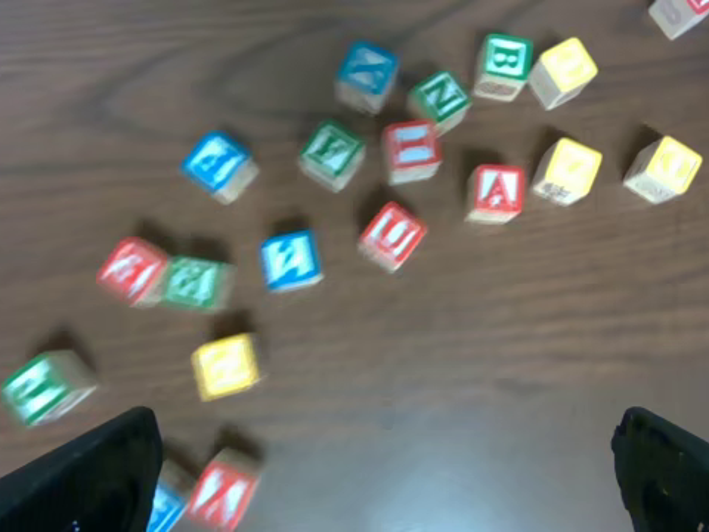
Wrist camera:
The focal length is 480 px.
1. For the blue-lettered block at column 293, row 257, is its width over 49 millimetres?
No.
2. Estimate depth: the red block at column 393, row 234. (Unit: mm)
Depth: 298 millimetres.
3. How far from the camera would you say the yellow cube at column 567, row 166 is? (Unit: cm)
It's 30.8 centimetres away.
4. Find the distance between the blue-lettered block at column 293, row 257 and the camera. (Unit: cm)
It's 29.3 centimetres away.
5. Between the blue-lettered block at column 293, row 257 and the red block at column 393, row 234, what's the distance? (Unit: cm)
The distance is about 6.3 centimetres.
